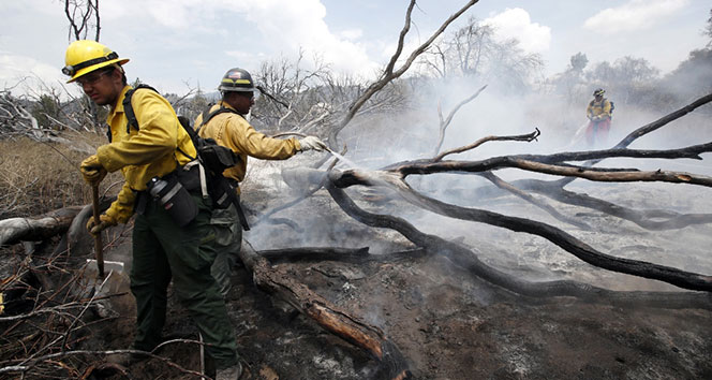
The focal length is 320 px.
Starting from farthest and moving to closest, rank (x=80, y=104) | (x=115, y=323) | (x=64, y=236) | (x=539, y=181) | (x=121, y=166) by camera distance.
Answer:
(x=80, y=104) → (x=539, y=181) → (x=64, y=236) → (x=115, y=323) → (x=121, y=166)

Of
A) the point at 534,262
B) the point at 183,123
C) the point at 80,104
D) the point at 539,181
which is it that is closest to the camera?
the point at 183,123

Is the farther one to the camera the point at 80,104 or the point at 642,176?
the point at 80,104

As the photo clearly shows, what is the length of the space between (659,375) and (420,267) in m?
1.92

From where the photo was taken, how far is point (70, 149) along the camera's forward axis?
5.54 metres

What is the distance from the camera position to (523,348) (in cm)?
229

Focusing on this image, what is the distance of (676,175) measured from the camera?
86.2 inches

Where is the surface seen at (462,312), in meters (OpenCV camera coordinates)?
(0.91, 1.05, 2.72)

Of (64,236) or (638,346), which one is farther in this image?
(64,236)

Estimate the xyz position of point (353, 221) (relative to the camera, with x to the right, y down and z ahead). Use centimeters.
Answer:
(-4, 51, 509)

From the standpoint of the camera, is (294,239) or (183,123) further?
(294,239)

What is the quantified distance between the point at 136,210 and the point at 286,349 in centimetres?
138

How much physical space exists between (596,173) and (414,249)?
1898mm

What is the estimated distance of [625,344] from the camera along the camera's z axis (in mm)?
2289

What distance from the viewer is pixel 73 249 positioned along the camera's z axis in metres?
3.04

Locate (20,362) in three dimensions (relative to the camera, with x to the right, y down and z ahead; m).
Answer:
(-1.37, 0.70, 1.30)

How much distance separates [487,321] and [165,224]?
8.13 feet

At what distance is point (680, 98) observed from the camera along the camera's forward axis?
14.5 metres

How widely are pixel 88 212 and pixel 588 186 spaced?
27.7ft

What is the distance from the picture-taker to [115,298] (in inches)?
111

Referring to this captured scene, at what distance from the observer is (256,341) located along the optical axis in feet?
7.81

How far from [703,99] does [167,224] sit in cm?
455

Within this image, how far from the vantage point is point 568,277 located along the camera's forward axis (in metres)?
3.37
